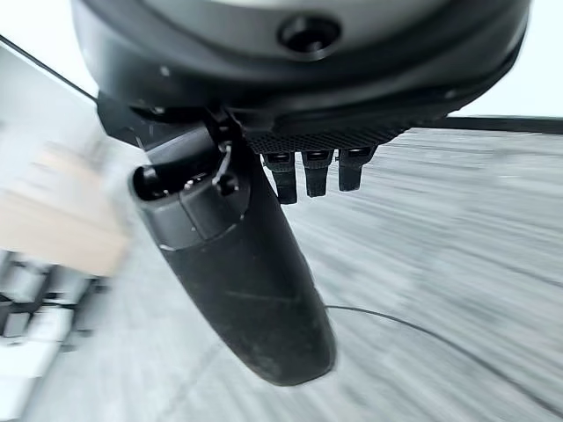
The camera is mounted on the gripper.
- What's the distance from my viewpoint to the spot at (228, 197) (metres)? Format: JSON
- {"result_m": 0.064}
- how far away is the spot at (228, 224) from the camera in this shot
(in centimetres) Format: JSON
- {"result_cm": 6.6}
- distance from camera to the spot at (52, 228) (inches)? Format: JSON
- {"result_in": 68.6}
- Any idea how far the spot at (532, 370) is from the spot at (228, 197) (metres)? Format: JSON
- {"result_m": 0.648}
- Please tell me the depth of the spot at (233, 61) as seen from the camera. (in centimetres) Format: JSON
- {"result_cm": 4.4}
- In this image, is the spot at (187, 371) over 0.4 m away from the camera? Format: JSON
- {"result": true}
